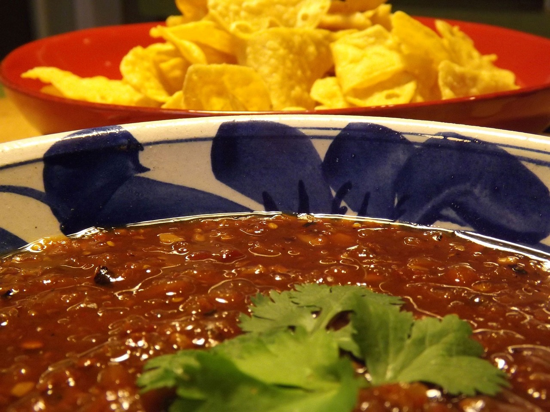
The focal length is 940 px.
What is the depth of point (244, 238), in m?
0.268
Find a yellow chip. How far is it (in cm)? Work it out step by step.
Location: (90, 87)
Endpoints: (23, 73), (159, 105)
Span in pixels = √((159 - 23)² + (105 - 73)²) = 140 px
Physical span ≈ 6.0 cm
Depth = focal length × physical span / span in pixels = 940 × 6.0 / 140 = 40.3 cm
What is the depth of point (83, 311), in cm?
23.5
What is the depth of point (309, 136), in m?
0.281
